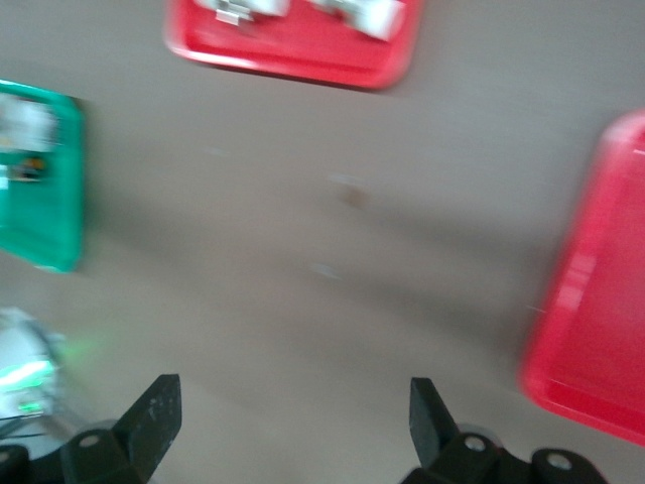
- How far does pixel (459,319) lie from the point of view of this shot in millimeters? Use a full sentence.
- The distance from the camera to pixel (459,319) comes out to 493 millimeters.
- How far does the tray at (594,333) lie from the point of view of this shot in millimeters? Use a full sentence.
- The distance from the camera to the tray at (594,333) comes out to 432 millimeters.
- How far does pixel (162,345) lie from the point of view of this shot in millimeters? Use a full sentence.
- The distance from the camera to pixel (162,345) comes out to 721 millimeters.
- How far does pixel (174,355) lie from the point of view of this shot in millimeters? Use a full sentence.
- The distance from the camera to pixel (174,355) comes out to 713 millimeters.
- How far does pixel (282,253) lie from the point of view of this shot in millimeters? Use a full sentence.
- The distance from the camera to pixel (282,253) comes out to 578 millimeters.
